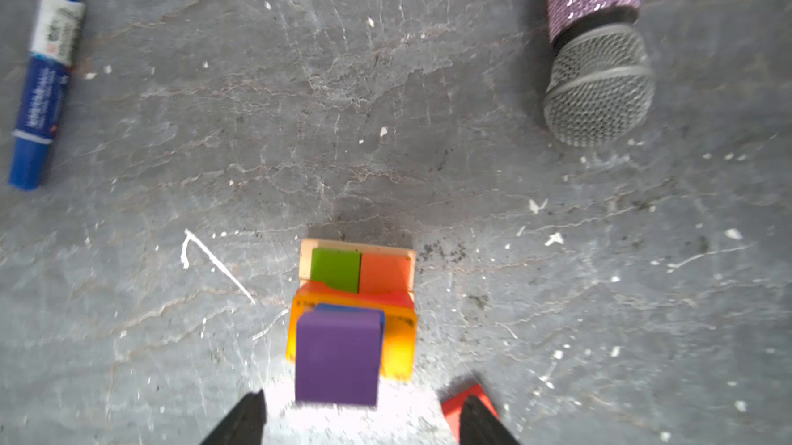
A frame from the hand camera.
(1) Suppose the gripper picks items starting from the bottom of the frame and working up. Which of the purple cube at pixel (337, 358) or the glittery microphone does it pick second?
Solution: the glittery microphone
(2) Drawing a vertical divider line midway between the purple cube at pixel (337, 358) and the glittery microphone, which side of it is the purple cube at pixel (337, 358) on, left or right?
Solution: left
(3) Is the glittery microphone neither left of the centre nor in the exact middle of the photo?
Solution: yes
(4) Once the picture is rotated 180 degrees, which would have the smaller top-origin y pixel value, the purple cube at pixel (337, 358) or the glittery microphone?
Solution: the purple cube
